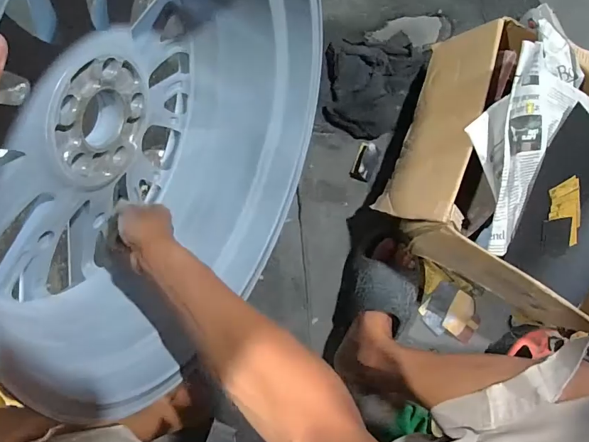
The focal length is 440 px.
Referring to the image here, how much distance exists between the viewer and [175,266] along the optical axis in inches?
16.11

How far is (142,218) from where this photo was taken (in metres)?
0.443

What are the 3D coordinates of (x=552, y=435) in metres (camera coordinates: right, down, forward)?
(0.220, 0.155, 0.277)

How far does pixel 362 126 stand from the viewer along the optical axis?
70.8cm

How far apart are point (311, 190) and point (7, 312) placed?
19.34 inches

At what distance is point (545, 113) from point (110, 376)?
0.641 meters

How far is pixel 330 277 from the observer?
0.714 meters

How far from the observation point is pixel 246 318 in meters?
0.380

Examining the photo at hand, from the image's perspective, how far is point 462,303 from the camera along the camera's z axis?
712mm

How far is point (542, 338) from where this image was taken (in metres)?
0.669

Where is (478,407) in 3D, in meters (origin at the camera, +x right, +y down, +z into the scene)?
(0.188, 0.169, 0.372)

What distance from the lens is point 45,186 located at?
0.389 metres

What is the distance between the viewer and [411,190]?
0.594 m

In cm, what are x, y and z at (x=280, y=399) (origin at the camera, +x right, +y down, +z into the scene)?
(-0.8, 14.7, 34.2)
